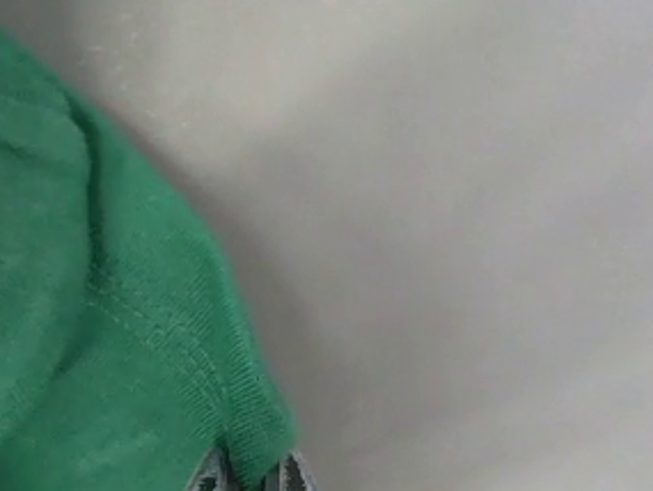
distance camera to the point at (498, 299) = 14.3 cm.
farther one between the point at (117, 274) and the point at (383, 398) = The point at (383, 398).
camera-to-point at (507, 317) distance = 14.4 cm.
depth reading for the point at (280, 212) = 13.7 cm.
Euclidean the point at (72, 368)–the point at (53, 402) = 0.6 cm.
estimated 3D distance, the point at (383, 398) to the point at (498, 299) = 2.4 cm.
viewer distance to the point at (72, 368) = 12.5 cm.
the point at (53, 402) depth (from camera) = 12.5 cm.
